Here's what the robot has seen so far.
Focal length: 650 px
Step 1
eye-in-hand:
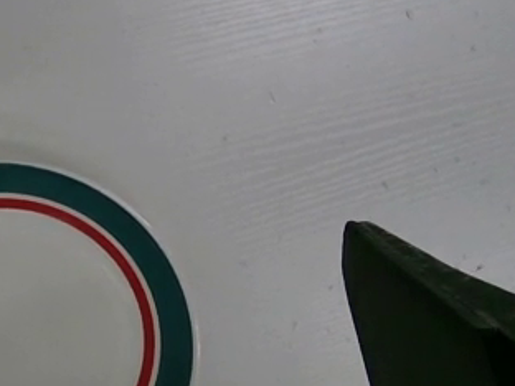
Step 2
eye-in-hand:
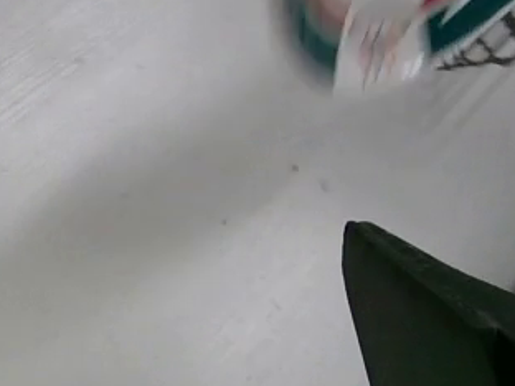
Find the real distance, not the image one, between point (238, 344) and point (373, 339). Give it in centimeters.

32.2 centimetres

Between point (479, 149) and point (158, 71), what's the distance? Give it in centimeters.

28.9 centimetres

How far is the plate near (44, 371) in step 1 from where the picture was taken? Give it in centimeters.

33.3 centimetres

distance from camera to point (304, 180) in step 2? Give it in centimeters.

48.6 centimetres

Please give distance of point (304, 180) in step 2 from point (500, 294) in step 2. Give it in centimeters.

38.3 centimetres

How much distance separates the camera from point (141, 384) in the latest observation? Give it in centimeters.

41.1 centimetres

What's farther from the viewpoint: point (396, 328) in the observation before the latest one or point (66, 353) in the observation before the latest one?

point (66, 353) in the observation before the latest one

